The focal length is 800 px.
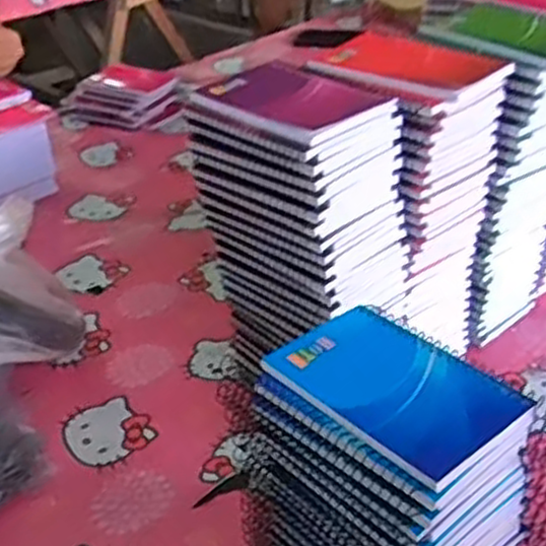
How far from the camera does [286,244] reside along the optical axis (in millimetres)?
586

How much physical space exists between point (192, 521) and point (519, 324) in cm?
40.3

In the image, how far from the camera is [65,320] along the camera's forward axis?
30.26 inches

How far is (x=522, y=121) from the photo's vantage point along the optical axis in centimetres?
64.3

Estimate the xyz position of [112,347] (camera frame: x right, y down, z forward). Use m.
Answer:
(-0.168, 0.078, 0.830)

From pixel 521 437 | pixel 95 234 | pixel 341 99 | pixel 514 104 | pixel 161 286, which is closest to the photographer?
pixel 521 437

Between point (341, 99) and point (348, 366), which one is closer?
point (348, 366)

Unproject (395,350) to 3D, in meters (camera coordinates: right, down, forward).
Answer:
(0.072, 0.046, 0.467)

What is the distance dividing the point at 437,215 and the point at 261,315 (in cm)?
16.3

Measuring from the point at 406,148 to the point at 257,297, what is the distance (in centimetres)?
16.7

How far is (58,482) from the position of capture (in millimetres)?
670

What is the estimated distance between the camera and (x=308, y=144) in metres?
0.52

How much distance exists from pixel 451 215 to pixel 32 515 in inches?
16.56

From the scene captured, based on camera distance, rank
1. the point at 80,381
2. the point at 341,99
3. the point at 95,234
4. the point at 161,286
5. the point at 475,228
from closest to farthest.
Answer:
the point at 341,99 < the point at 475,228 < the point at 80,381 < the point at 161,286 < the point at 95,234

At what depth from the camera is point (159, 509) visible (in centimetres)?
63.5

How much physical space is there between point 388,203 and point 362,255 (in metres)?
0.04

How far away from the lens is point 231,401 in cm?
48.5

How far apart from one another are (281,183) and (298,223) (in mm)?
31

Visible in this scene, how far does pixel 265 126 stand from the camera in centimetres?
54.3

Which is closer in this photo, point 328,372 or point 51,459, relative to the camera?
point 328,372

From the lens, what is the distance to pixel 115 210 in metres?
1.08

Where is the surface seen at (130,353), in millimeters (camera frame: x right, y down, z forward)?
(-147, 83, 817)
